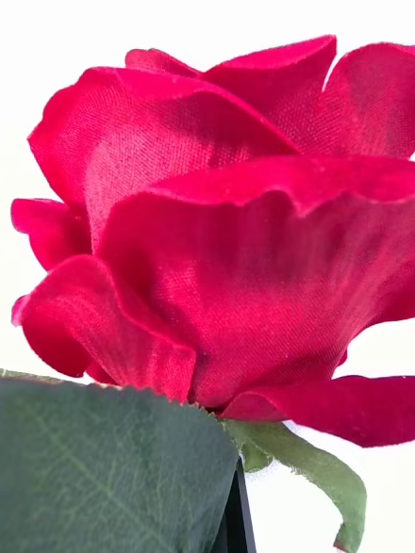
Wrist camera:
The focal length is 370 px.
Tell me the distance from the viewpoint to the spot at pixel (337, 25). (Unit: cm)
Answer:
12.4 centimetres
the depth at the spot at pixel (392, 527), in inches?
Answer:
4.2 inches
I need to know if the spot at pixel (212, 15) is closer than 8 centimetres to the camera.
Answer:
no
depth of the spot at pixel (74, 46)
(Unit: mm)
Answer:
135 millimetres
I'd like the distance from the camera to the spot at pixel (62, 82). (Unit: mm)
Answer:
133 millimetres
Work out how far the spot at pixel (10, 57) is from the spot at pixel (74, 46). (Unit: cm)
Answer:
2.6 centimetres
